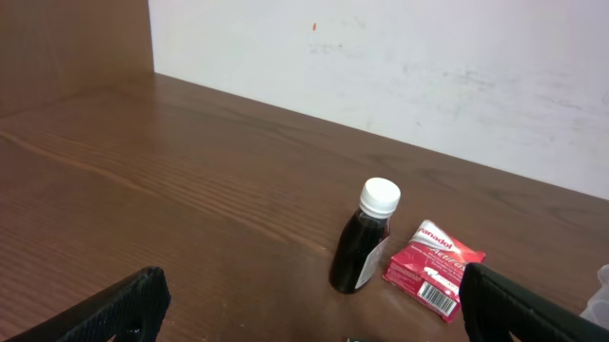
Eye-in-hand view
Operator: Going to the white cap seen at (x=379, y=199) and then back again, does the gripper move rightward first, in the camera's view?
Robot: yes
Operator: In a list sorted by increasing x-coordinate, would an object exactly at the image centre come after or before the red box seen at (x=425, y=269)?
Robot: before
